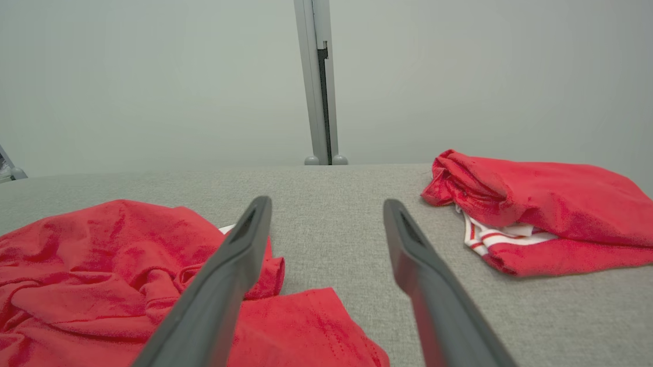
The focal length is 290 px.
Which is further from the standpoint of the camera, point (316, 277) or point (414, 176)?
point (414, 176)

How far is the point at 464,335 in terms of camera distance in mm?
60

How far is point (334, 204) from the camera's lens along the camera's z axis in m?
0.319

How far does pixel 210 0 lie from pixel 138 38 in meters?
0.199

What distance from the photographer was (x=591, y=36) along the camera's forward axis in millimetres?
518

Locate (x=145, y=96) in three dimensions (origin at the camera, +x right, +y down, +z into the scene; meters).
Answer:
(-0.446, -0.215, 0.704)

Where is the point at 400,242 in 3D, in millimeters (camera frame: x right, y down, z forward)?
(22, 18, 85)

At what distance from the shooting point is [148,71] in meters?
0.671

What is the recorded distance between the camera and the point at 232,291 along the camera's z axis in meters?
0.071

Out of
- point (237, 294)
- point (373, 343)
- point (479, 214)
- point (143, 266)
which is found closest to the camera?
point (237, 294)

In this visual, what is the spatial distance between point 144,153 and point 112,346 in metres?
0.741

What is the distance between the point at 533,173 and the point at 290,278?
0.274 m

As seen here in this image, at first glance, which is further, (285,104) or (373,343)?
(285,104)

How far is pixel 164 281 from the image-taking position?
20.0 centimetres

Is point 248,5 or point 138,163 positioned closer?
point 248,5

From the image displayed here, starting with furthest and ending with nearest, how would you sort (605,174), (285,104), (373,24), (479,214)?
1. (285,104)
2. (373,24)
3. (605,174)
4. (479,214)

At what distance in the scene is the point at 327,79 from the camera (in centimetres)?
63.4

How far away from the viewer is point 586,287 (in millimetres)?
203

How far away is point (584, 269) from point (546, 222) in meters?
0.045

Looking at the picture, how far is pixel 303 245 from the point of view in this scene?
262 mm

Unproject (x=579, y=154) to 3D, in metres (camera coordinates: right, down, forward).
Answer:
(0.584, -0.068, 0.633)

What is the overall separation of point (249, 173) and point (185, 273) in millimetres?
228

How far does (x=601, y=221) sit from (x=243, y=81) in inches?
25.76
